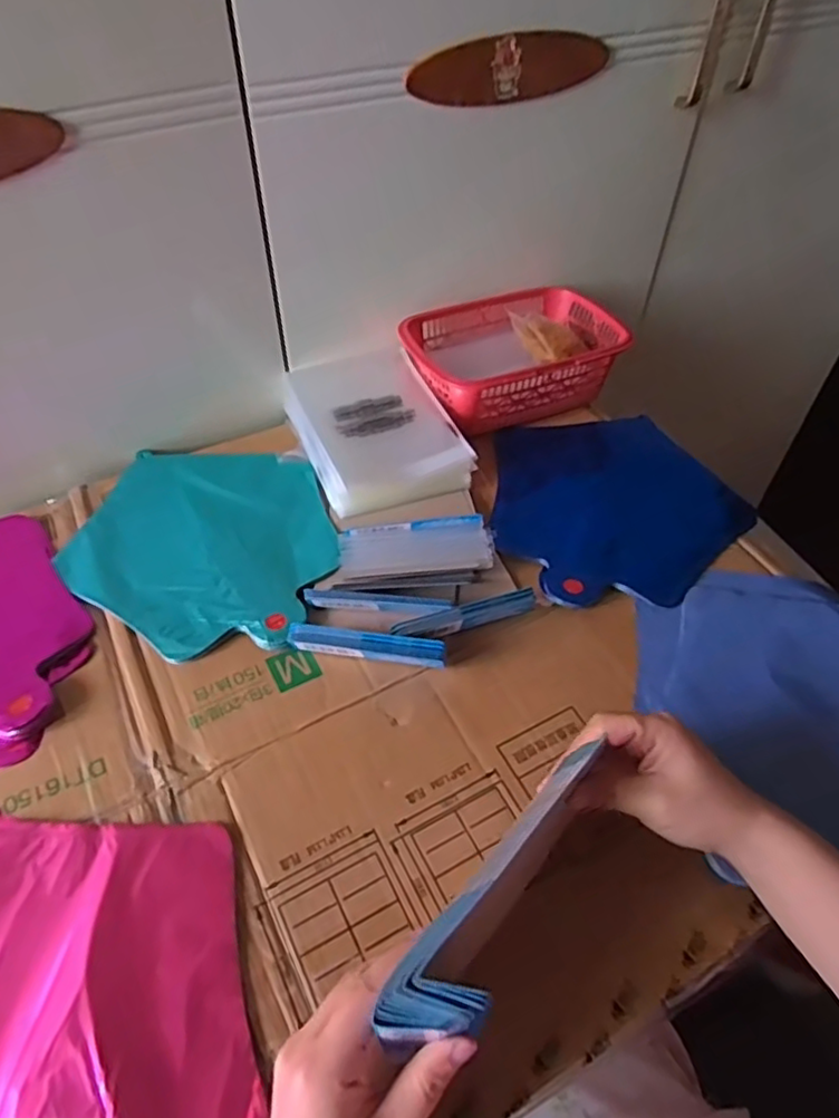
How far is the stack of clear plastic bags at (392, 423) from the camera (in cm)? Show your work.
Edge pixels: (304, 450), (449, 415)
Actual size ≈ 14.0 cm
Apparent size = √((449 − 304)² + (450 − 415)²) = 149 px
Focal length ≈ 700 px
Distance = focal length × actual size ÷ apparent size = 700 × 14.0 ÷ 149 = 65.8 cm
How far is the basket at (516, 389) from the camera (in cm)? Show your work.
Edge pixels: (422, 379), (629, 330)
Actual size ≈ 21.9 cm
Apparent size = √((629 − 422)² + (379 − 330)²) = 213 px
Distance = focal length × actual size ÷ apparent size = 700 × 21.9 ÷ 213 = 72.0 cm
